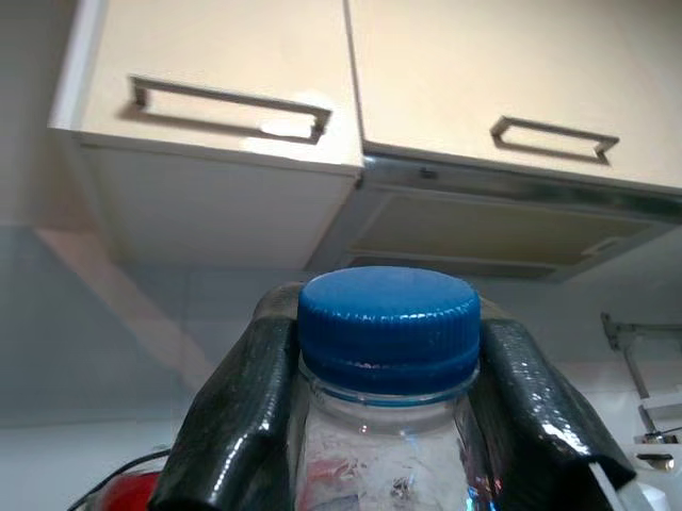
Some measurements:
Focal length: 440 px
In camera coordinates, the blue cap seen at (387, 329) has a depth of six centimetres.
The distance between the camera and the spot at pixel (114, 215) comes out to fifty-two centimetres.
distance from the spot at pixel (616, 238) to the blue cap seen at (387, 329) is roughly eighty-six centimetres
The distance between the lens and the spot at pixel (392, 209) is fifty-nine centimetres.
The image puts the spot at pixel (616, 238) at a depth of seventy-seven centimetres.
